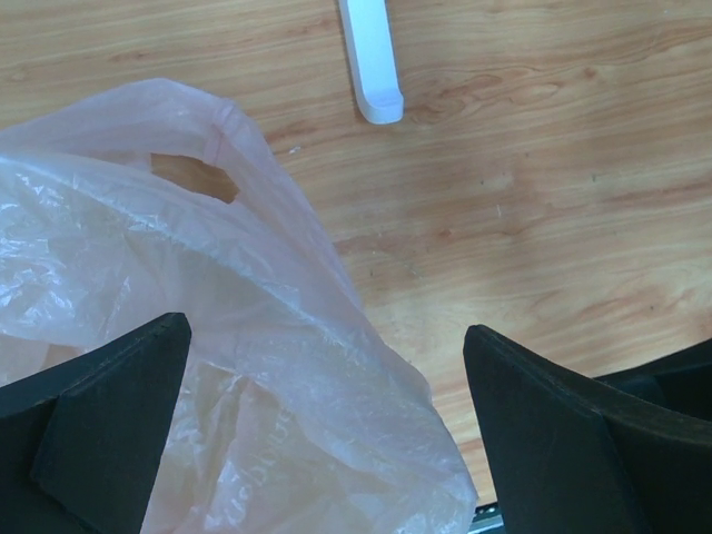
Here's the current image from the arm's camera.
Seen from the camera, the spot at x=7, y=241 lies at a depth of 195 mm.
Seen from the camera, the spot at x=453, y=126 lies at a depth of 404 mm.
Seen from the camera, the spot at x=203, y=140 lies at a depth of 358 mm.
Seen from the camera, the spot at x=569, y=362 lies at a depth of 453 mm.
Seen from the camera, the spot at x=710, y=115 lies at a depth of 445 mm.
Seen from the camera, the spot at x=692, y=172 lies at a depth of 449 mm.
